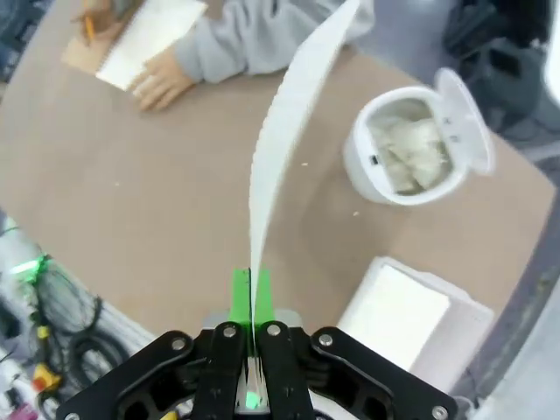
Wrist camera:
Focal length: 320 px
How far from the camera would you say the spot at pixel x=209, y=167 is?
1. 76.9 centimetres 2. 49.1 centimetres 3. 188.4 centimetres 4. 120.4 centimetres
2.
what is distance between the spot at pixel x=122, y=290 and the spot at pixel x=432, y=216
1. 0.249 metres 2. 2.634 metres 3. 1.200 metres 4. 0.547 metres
4.
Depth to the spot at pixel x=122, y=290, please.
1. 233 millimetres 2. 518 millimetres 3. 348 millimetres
2.
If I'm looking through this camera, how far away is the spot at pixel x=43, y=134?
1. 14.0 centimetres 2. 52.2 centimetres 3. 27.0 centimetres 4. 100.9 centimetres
2.
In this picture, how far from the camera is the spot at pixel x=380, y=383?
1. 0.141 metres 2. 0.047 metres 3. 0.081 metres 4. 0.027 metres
3.
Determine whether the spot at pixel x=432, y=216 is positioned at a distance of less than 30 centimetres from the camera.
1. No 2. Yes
1.
